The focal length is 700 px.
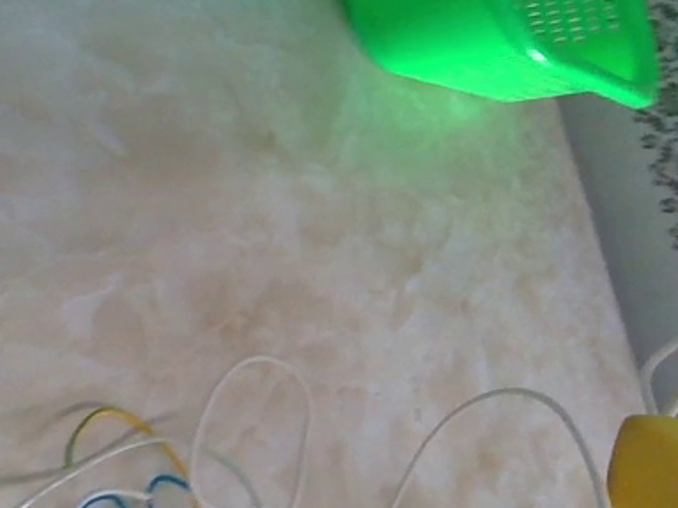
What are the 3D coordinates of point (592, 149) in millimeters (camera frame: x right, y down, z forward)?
(240, -100, 683)

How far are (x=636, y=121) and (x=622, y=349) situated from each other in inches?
8.33

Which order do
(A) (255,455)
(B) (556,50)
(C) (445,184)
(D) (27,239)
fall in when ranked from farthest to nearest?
(C) (445,184) > (B) (556,50) > (A) (255,455) > (D) (27,239)

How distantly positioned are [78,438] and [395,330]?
0.593 ft

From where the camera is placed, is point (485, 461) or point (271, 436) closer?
point (271, 436)

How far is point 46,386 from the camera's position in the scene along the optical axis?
0.21 metres

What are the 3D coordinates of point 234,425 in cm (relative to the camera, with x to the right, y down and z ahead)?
(-3.9, 6.4, 26.2)

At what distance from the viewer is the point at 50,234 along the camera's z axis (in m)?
0.22

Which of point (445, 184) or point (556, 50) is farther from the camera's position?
point (445, 184)

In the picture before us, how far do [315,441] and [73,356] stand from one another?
0.12m

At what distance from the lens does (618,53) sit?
0.49m

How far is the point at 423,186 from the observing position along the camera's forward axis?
1.339 ft

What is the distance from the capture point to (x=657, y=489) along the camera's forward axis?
0.09m

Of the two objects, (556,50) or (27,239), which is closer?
(27,239)

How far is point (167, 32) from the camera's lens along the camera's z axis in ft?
0.90

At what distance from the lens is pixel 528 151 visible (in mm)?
540

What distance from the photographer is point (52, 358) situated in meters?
0.21

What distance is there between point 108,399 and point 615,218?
22.41 inches

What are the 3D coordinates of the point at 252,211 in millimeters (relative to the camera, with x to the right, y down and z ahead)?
(-37, -18, 293)

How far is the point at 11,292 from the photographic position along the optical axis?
20.4cm

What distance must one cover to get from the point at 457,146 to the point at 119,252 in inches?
10.69

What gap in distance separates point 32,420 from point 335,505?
140 millimetres

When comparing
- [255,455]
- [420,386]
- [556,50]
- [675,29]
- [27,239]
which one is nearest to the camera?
[27,239]
